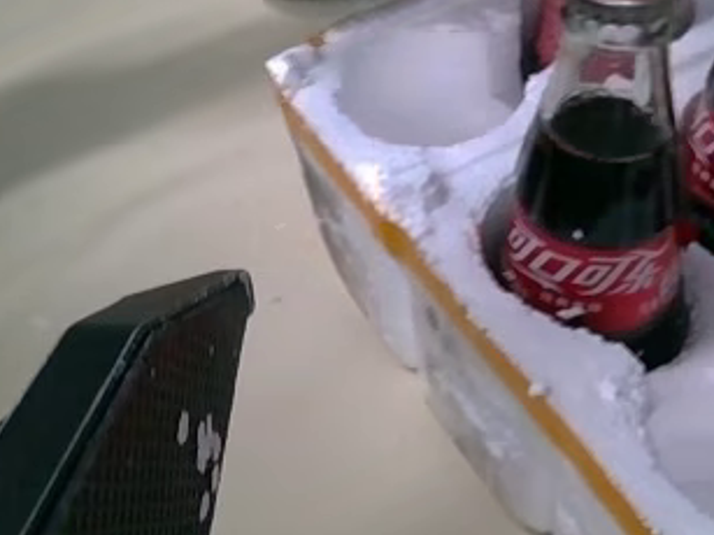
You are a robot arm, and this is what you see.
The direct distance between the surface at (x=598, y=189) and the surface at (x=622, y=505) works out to 7.8 cm.
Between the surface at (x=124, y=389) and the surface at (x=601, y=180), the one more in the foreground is the surface at (x=124, y=389).
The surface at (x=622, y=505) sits 21.2 cm from the camera.
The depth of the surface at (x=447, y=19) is 34.2 cm.
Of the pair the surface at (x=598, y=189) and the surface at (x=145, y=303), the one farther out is the surface at (x=598, y=189).
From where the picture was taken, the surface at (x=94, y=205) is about 43.8 cm away.
